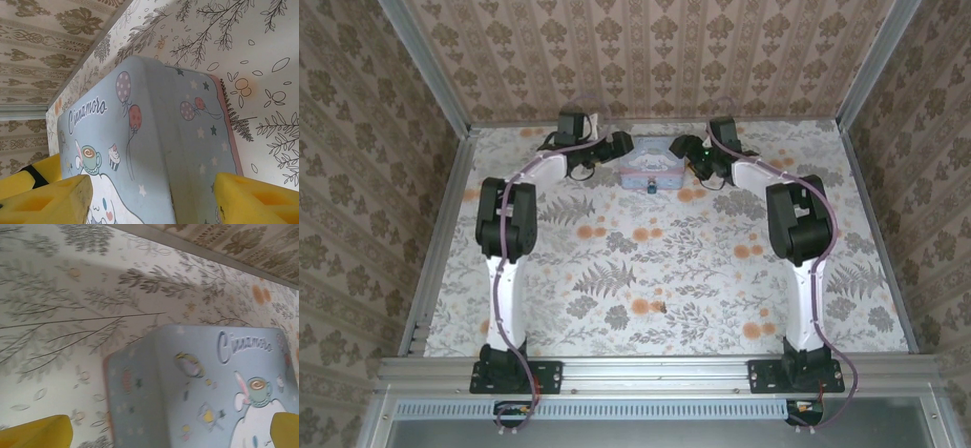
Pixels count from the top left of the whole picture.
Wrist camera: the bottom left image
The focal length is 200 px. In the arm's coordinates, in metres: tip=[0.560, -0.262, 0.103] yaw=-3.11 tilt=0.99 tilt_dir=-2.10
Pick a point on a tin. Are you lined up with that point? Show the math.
Tin: at (207, 395)
Where the gripper would land, going straight down: (160, 422)
Gap right in the image: about 0.028 m
Gap up in the image: about 0.014 m
Image right, in the arm's axes = (cos(yaw), sin(yaw)) = (cos(-3.11), sin(-3.11)) = (-1.000, -0.032)
Image up, in the arm's axes = (-sin(yaw), cos(yaw)) = (0.032, -1.000)
Move = gap right * image right + gap up * image up = 0.028 * (-1.000, -0.032) + 0.014 * (0.032, -1.000) = (-0.028, -0.015) m
New position = tip + move = (0.560, -0.262) + (-0.028, -0.015) = (0.532, -0.277) m
Distance to move = sqrt((-0.028)^2 + (-0.015)^2) = 0.032 m
Lined up (within 0.02 m)? 0.032 >= 0.02, so no
